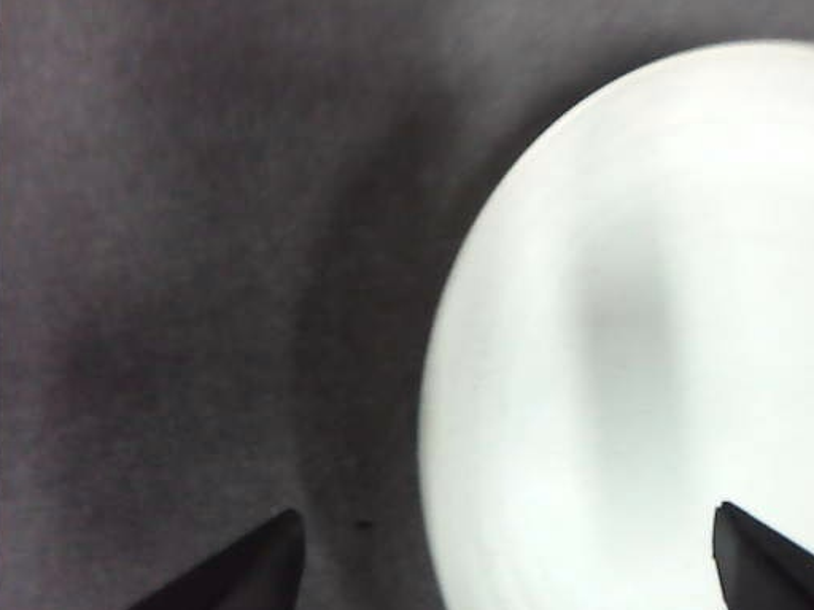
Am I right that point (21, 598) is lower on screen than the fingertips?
yes
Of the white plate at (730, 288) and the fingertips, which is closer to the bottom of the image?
the fingertips
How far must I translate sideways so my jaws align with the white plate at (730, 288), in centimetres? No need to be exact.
6 centimetres right
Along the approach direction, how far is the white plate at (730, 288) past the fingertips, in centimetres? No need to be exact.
9 centimetres
